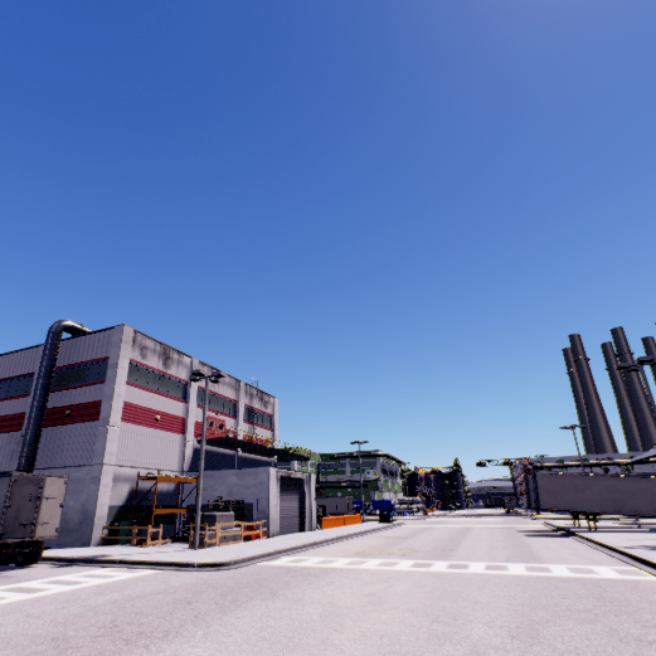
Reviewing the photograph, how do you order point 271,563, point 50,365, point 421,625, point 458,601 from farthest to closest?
point 50,365
point 271,563
point 458,601
point 421,625

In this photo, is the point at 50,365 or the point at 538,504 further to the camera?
the point at 538,504

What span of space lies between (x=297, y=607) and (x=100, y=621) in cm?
458

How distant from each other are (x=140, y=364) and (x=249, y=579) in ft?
69.6

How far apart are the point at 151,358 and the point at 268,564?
791 inches

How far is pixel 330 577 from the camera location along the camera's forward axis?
44.8 feet

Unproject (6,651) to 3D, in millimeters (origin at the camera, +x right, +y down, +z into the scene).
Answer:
(-5831, 5895, 6559)

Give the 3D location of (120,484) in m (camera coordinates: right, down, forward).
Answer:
(-14.26, 10.81, 25.99)

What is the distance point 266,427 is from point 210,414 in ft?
35.7

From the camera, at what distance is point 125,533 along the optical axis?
79.3 feet

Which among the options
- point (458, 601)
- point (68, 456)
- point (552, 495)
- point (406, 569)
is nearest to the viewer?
point (458, 601)

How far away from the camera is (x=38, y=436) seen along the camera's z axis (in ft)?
86.2

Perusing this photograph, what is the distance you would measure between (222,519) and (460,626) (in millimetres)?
18637

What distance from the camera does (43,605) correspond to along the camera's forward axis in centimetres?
992

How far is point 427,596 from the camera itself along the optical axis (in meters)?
10.7

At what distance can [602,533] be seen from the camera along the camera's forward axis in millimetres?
27540

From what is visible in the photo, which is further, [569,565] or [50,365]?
[50,365]

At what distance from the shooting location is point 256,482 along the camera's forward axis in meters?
29.4

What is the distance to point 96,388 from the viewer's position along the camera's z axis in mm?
27845

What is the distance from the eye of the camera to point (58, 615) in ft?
29.3

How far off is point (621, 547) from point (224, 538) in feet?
67.5

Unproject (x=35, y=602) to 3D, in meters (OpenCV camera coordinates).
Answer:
(-8.13, 7.67, 10.19)
